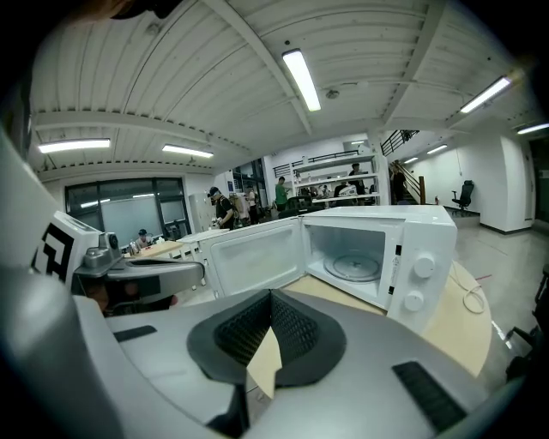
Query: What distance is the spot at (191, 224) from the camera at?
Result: 406 centimeters.
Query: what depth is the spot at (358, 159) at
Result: 240 centimeters.
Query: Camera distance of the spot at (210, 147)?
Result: 290 centimeters.
